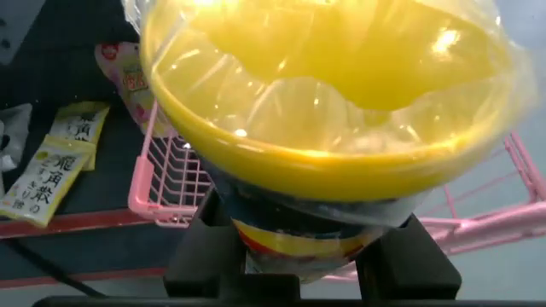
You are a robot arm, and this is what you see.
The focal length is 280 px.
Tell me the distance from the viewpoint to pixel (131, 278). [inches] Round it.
37 in
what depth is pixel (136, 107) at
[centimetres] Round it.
60 cm
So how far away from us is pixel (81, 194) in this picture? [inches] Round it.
23 in
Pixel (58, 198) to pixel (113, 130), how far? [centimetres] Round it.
18 cm
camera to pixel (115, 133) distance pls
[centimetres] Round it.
67 cm
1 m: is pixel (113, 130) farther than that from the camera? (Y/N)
N
